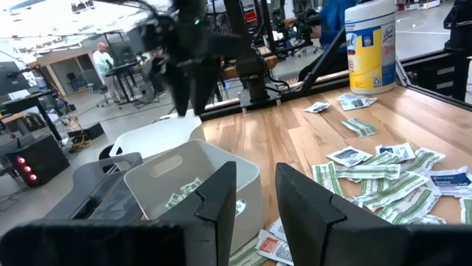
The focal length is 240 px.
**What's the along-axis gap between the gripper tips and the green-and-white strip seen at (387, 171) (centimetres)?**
19.0 centimetres

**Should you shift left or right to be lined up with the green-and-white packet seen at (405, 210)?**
Right

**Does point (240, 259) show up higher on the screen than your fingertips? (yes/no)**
No

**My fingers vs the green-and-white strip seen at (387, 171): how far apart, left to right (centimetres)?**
Right 19.2 centimetres

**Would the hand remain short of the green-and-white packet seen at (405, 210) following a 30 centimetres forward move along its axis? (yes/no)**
No

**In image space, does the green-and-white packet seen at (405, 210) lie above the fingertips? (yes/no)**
No

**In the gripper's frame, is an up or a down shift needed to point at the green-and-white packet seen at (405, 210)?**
Down

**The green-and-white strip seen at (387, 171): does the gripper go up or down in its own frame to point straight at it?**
Down

